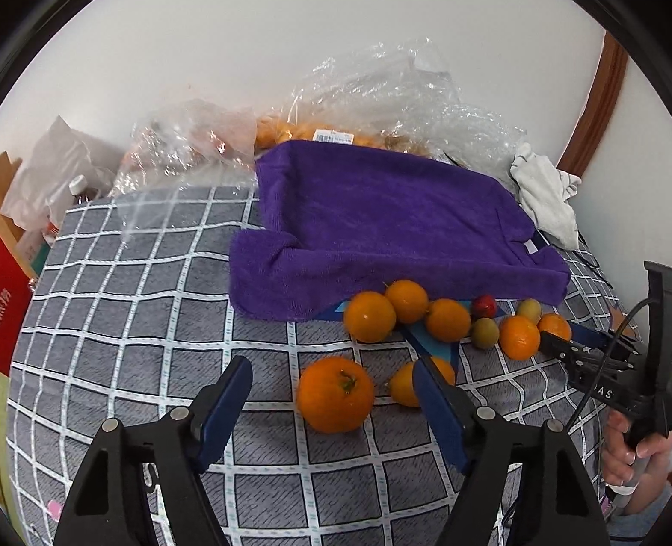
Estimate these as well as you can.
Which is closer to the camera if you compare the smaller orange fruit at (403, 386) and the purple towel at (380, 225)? the smaller orange fruit
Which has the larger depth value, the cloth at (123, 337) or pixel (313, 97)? pixel (313, 97)
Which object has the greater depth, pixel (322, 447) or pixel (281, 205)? pixel (281, 205)
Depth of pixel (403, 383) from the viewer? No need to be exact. 14 centimetres
